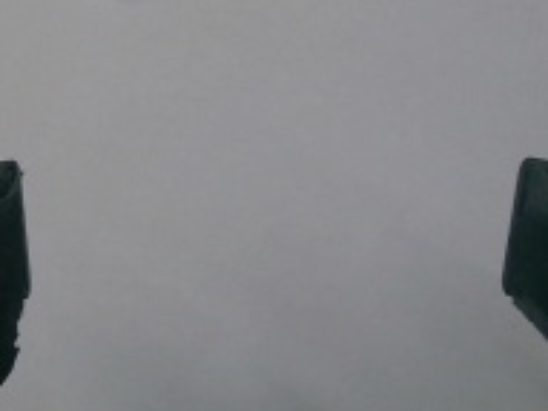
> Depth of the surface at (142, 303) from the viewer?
Looks like 161 mm.
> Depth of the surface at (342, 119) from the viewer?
Looks like 199 mm.
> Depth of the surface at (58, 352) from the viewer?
Looks like 153 mm.
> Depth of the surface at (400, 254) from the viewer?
Looks like 166 mm.
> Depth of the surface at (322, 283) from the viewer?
Looks like 161 mm.
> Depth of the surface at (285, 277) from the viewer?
Looks like 163 mm.
